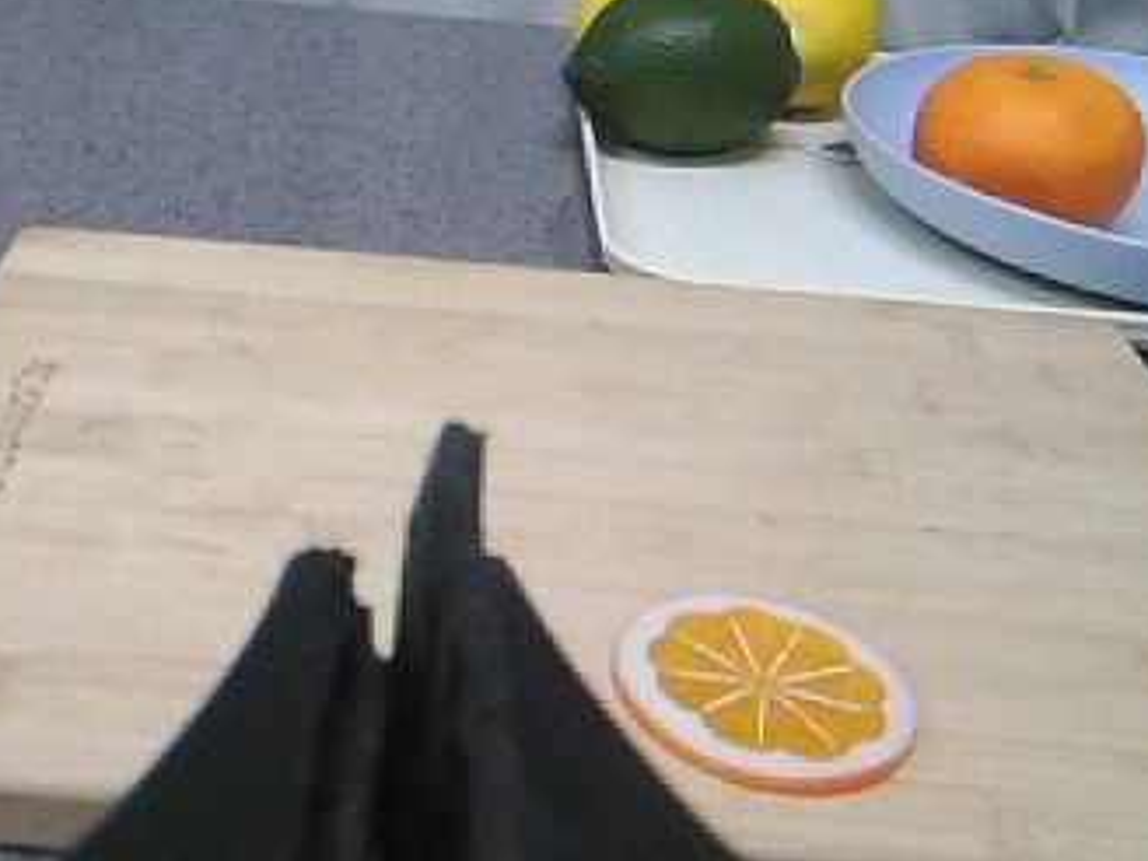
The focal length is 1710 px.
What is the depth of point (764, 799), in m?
0.312
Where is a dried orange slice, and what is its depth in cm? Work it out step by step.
Location: (764, 691)
Opposite edges: (614, 655), (915, 737)
Apparent span = sqrt((915 - 614)**2 + (737 - 655)**2) = 312 px
Physical span ~ 5.8 cm
Depth = focal length * physical span / apparent span = 1710 * 5.8 / 312 = 31.8 cm
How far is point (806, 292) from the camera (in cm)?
51.6
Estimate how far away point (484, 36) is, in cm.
79.1
